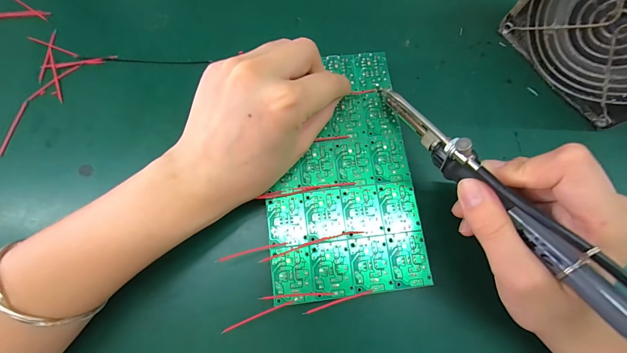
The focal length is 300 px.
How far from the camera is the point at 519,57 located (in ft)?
0.833

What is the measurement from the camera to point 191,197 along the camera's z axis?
0.540 ft

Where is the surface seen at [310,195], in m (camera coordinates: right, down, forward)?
(-0.002, 0.013, 0.204)

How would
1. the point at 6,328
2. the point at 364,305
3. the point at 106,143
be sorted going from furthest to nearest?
1. the point at 106,143
2. the point at 364,305
3. the point at 6,328

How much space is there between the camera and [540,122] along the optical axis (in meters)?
0.238

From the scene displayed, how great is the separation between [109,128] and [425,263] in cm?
24.8

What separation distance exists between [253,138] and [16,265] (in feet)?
0.453

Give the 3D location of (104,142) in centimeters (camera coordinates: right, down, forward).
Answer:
(-15.6, -2.6, 22.3)

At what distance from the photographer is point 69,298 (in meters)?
0.153

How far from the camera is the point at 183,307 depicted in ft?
0.659

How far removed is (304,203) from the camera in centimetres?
20.2

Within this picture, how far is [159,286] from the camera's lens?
0.663 feet

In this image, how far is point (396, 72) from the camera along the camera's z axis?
0.246 m

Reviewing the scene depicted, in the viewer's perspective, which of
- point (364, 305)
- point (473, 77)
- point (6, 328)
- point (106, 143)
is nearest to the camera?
point (6, 328)

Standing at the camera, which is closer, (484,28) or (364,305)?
(364,305)

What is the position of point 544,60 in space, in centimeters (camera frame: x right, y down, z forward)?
(18.8, -9.4, 24.3)

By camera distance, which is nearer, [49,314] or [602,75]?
[49,314]

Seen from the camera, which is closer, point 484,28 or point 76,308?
point 76,308

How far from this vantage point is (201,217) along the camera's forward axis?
17.2 centimetres

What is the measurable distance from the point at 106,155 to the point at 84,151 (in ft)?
0.051

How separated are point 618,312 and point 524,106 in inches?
6.61

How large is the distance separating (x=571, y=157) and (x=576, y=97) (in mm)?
157

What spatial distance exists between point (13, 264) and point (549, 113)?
368mm
